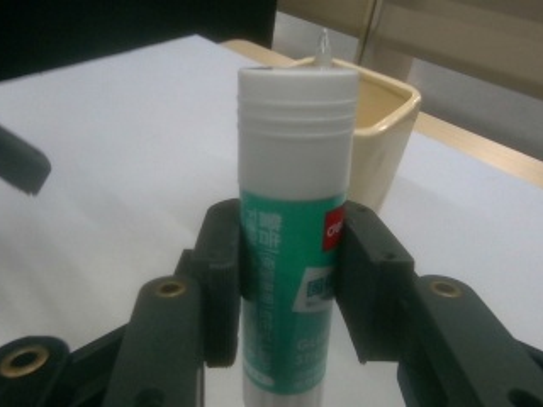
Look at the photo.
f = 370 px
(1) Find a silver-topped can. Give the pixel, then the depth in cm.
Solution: silver-topped can not visible
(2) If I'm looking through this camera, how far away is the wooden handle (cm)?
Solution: not visible
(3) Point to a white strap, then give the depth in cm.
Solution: not found
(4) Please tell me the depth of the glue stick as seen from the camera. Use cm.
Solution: 8.3
